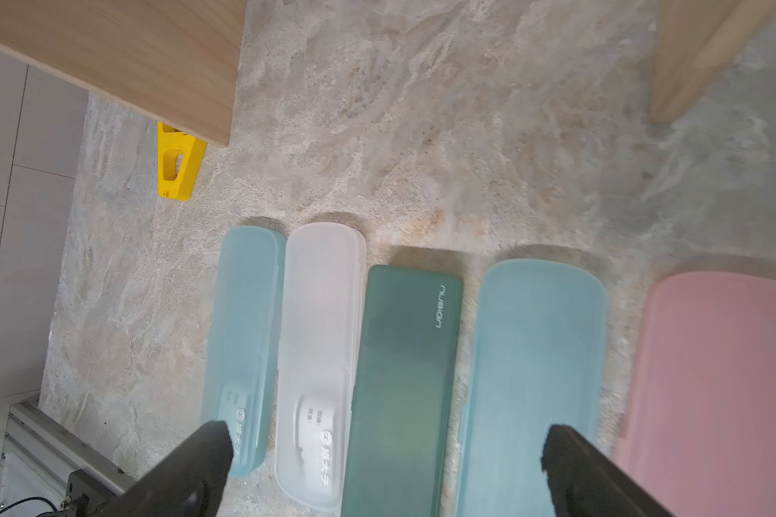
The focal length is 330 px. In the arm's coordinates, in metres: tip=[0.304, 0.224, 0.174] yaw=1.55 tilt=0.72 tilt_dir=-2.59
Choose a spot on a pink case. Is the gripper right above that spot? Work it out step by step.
Pink case: pixel (723, 443)
Going straight down, the gripper lands at: (481, 353)
Offset right in the image ≈ 0.126 m
Offset up in the image ≈ -0.037 m
Image right, in the arm's axes = (cos(yaw), sin(yaw)) = (cos(1.55), sin(1.55)) = (0.021, 1.000)
Image up, in the arm's axes = (-sin(yaw), cos(yaw)) = (-1.000, 0.021)
Move = offset right × image right + offset up × image up = 0.126 × (0.021, 1.000) + (-0.037) × (-1.000, 0.021) = (0.040, 0.125) m
Target = tip + move = (0.304, 0.224) + (0.040, 0.125) = (0.344, 0.349) m
Distance to move = √(0.040² + 0.125²) = 0.131 m
Lined up (within 0.02 m)? 0.131 ≥ 0.02, so no
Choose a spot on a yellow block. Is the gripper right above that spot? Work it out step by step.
Yellow block: pixel (178, 144)
Going straight down, the gripper lands at: (481, 353)
Offset right in the image ≈ -0.332 m
Offset up in the image ≈ 0.193 m
Image right, in the arm's axes = (cos(yaw), sin(yaw)) = (cos(1.55), sin(1.55)) = (0.021, 1.000)
Image up, in the arm's axes = (-sin(yaw), cos(yaw)) = (-1.000, 0.021)
Move = offset right × image right + offset up × image up = -0.332 × (0.021, 1.000) + 0.193 × (-1.000, 0.021) = (-0.200, -0.328) m
Target = tip + move = (0.304, 0.224) + (-0.200, -0.328) = (0.104, -0.104) m
Distance to move = √((-0.200)² + (-0.328)²) = 0.384 m
Lined up (within 0.02 m)? 0.384 ≥ 0.02, so no
